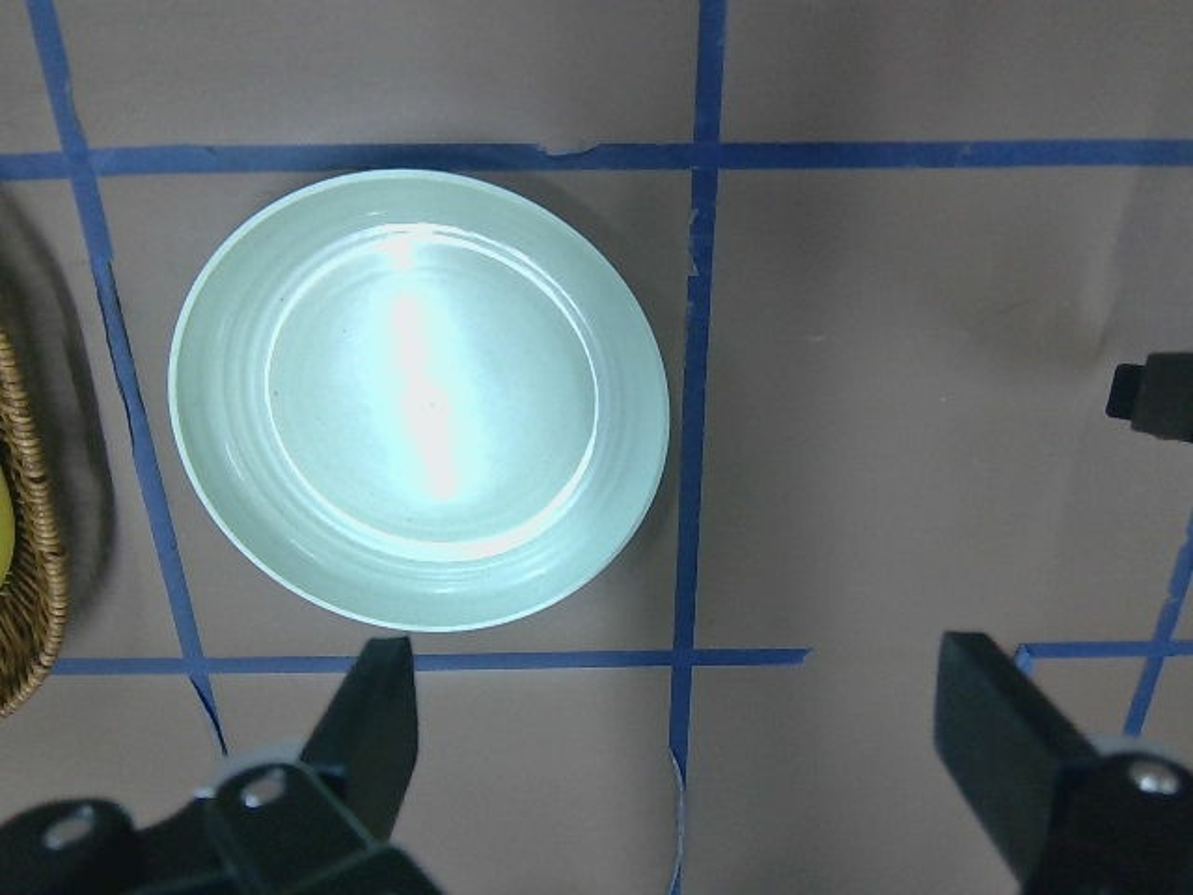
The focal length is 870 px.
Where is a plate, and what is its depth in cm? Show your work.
Location: (420, 405)
Endpoints: (170, 400), (668, 400)
Span in the image = 668 - 170 = 498 px
True span ~ 19.5 cm
Depth = focal length * true span / span in the image = 870 * 19.5 / 498 = 34.1 cm
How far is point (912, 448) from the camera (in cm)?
38.5
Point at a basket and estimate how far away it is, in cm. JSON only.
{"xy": [34, 586], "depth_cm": 37.8}
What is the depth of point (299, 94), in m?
0.319
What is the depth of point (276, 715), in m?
0.438
